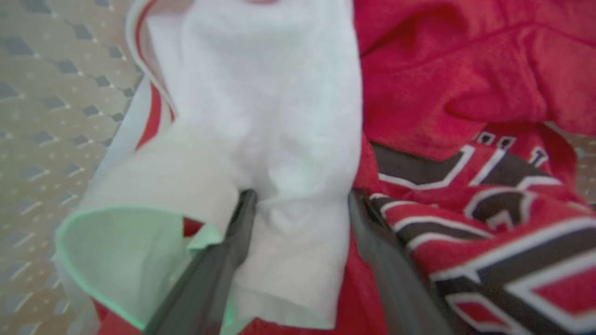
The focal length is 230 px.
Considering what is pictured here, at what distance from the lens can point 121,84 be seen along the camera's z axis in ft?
0.334

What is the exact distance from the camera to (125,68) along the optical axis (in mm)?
99

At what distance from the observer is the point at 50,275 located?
96mm

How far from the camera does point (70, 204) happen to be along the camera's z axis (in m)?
0.099

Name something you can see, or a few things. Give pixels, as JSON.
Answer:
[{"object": "white-panelled garment", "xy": [279, 116]}]

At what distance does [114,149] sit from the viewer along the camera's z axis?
111 millimetres

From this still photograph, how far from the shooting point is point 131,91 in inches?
4.26

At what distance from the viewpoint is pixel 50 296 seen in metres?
0.097

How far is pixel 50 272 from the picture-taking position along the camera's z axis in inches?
3.79
